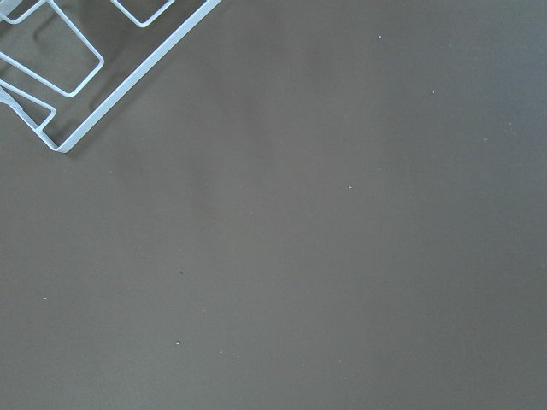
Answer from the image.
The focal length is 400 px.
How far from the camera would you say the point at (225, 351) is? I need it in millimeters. 345
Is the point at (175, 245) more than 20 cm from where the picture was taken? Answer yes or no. yes
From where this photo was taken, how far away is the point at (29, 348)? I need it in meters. 0.351
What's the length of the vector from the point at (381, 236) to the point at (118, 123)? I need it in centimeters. 25.0
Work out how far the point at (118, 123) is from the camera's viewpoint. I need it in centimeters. 35.0
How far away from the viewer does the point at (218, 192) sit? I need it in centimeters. 34.6
